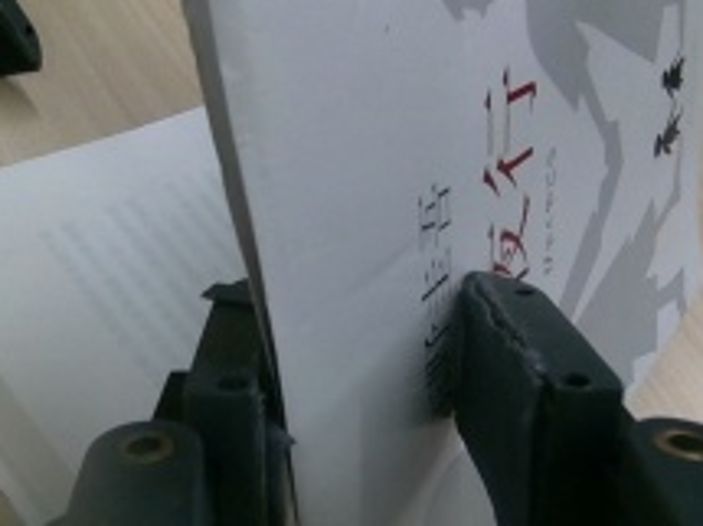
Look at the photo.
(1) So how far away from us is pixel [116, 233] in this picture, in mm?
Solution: about 214 millimetres
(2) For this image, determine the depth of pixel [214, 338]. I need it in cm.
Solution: about 8.7 centimetres
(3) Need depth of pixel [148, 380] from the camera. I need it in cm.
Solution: about 19.6 centimetres
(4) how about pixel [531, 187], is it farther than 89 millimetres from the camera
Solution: yes
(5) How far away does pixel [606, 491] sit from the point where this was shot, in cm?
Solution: about 7.7 centimetres
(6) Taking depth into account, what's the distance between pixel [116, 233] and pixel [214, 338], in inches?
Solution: about 5.5 inches
